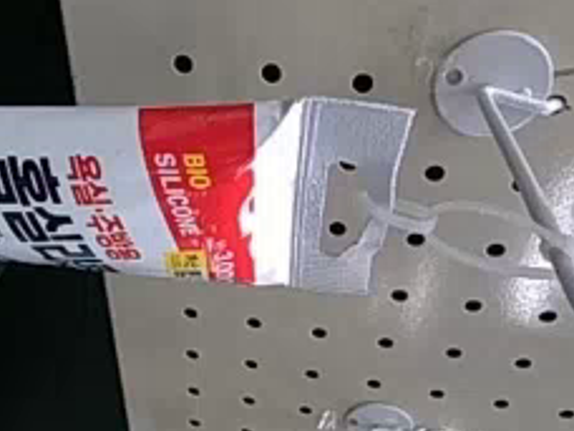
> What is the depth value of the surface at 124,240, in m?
The surface at 124,240 sits about 0.097m away.
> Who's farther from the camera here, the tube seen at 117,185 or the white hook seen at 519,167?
the white hook
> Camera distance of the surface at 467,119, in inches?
Around 6.8in.
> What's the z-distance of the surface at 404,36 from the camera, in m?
Its depth is about 0.162m.
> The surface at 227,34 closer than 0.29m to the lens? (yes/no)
Yes
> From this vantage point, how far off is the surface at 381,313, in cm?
Around 23.0cm.
